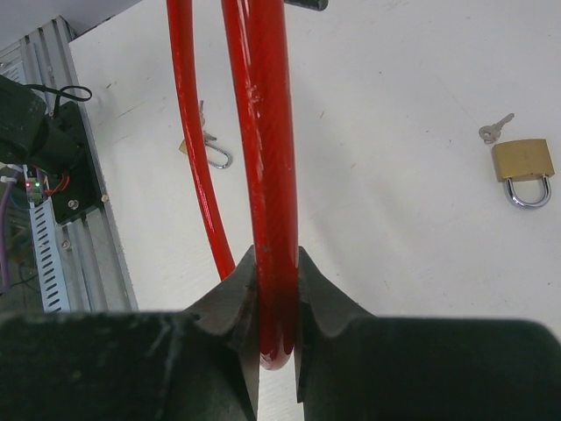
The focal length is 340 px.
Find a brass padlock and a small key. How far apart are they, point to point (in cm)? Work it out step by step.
Brass padlock: pixel (521, 160), depth ≈ 34.2 cm
Small key: pixel (489, 133), depth ≈ 37.2 cm
Difference in the image plane ≈ 3.6 cm
Depth difference = 37.2 − 34.2 = 3.0 cm
Distance = √(difference in the image plane² + depth difference²) = √(3.6² + 3.0²) = 4.7 cm
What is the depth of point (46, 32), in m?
0.609
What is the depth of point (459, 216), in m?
0.354
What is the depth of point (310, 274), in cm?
10.8
